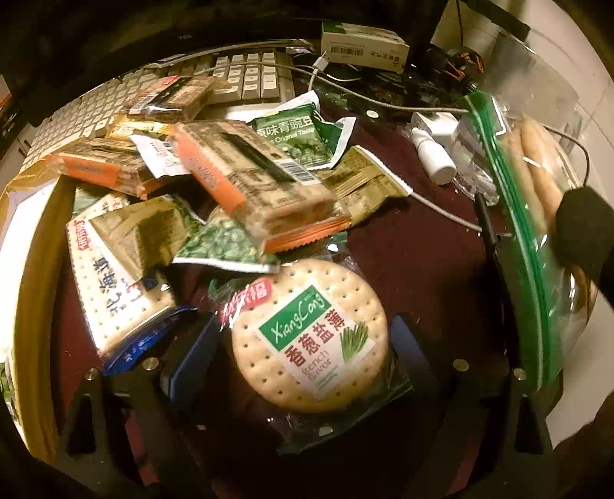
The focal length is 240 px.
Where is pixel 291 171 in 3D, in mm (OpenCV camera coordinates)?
(-7, -45, 125)

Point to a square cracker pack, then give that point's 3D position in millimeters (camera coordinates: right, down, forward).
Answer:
(111, 284), at (-104, 17, 95)

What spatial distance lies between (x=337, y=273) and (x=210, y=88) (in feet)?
0.636

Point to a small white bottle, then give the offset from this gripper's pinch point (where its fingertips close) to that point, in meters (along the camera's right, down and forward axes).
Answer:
(433,156), offset (0.101, -0.111, 0.021)

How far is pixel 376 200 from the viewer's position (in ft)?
0.461

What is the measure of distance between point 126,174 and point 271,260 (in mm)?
114

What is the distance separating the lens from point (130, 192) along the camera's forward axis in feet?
0.398

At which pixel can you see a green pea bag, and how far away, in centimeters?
(295, 138), 15.1 centimeters

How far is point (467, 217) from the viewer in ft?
0.509

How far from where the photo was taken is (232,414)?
9.5 centimetres

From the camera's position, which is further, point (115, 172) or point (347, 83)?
point (347, 83)

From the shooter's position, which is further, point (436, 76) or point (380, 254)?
point (436, 76)

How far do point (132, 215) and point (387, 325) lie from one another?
0.148 m

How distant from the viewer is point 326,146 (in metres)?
0.155

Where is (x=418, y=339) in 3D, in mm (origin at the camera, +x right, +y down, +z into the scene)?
(46, 34, 81)

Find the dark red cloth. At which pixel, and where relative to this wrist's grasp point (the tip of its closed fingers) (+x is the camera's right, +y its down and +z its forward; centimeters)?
(414, 253), offset (7.0, -3.5, 0.7)

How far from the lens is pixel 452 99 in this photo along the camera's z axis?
0.543 feet

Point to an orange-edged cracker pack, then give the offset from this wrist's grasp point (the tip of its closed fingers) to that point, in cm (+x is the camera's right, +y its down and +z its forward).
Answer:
[261,184], offset (-2.0, -6.8, -2.2)

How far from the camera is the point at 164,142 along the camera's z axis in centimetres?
13.4

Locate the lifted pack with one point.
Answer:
(533, 200)

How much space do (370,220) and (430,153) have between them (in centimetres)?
8.2

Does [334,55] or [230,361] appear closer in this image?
[230,361]

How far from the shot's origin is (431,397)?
0.188ft
